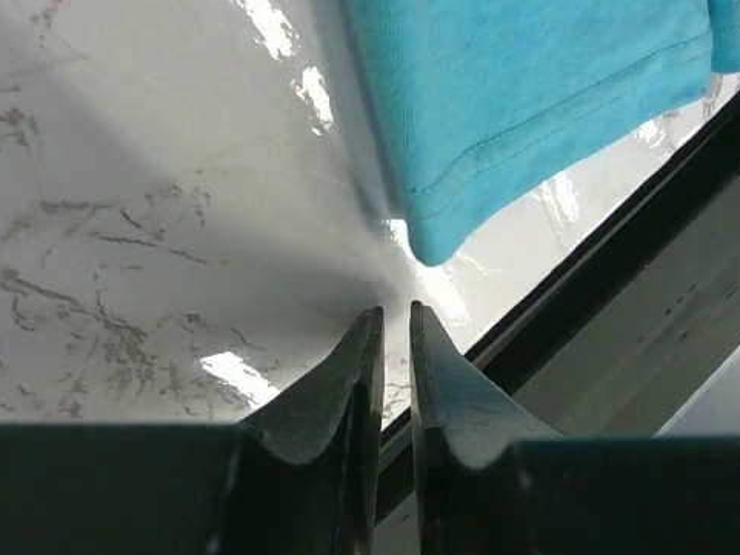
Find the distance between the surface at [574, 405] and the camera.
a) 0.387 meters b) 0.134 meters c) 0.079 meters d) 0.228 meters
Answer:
d
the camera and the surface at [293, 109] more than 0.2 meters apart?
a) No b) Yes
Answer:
a
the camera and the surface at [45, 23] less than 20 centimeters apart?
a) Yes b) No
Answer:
a
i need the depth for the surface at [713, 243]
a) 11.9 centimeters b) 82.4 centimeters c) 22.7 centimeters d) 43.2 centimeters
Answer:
c
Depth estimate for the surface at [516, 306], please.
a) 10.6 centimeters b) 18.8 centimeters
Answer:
b
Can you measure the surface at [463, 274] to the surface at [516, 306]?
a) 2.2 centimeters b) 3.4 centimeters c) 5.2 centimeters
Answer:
b
